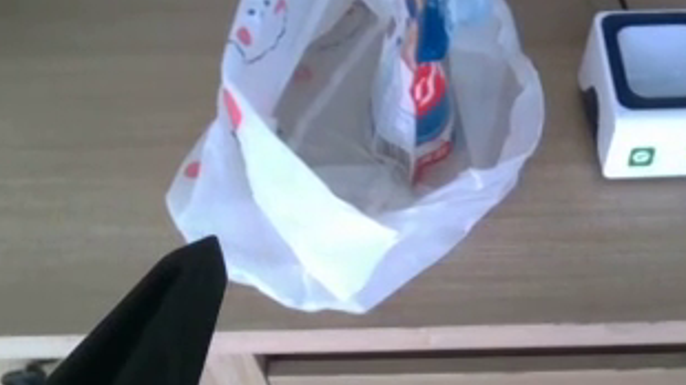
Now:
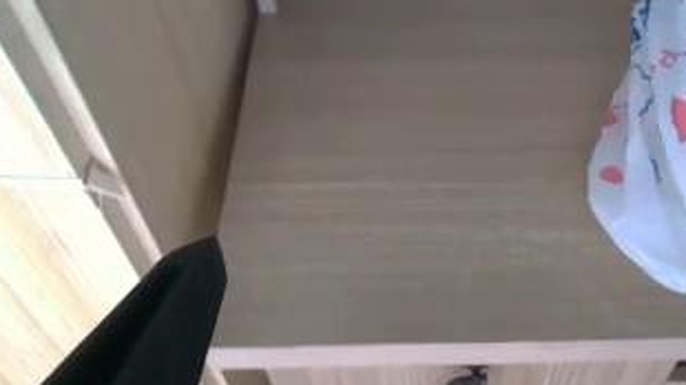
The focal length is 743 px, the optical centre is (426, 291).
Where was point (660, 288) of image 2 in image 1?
[231, 285]
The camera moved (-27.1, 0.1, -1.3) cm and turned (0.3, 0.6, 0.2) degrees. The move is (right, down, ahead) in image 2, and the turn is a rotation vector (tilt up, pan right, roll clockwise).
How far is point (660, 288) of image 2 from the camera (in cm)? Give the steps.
Same point in image 1: (231, 285)
Lens distortion: small
With the camera's turn undone = (231, 285) rotated by (-0.3, -0.6, -0.2) degrees = (223, 290)
Disparity in x = 223 - 660 = -437 px
Pixels from centre = 223 - 426 = -203 px
Depth = (focal length · move right - pixels from centre · move ahead) / disparity = (743 · (-27.1) - (-203) · (-1.3)) / (-437) = (-20135.3 - 263.9) / (-437) = -20399.2 / (-437) = 46.7 cm
